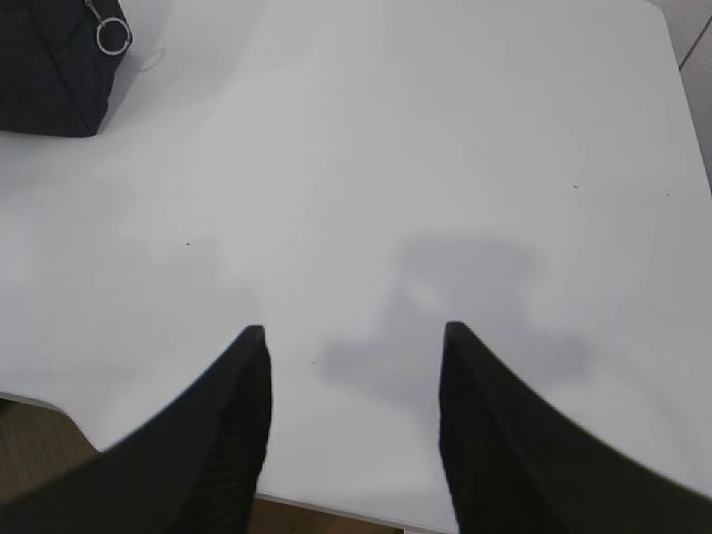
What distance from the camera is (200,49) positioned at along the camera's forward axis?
0.526 metres

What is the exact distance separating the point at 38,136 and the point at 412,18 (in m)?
0.371

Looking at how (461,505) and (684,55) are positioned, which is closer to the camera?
(461,505)

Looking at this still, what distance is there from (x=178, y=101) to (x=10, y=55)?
0.130 m

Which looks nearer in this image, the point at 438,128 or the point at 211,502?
the point at 211,502

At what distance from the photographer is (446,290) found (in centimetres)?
38.9

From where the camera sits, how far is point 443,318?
14.80 inches

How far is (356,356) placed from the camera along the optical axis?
357 mm

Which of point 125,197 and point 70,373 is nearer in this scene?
point 70,373

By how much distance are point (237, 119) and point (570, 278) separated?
30.2cm

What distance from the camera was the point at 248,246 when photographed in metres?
0.402

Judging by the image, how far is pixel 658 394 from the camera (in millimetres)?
353

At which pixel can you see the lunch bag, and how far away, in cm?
[49, 72], 39.8 cm

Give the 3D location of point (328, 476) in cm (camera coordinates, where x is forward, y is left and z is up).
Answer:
(31.5, 1.7, -13.2)

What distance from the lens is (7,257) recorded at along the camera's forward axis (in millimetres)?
387

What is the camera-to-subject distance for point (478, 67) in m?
0.532

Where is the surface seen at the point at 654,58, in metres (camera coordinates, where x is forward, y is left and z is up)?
(0.552, -0.297, 0.189)

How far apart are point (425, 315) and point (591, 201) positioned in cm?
17.7
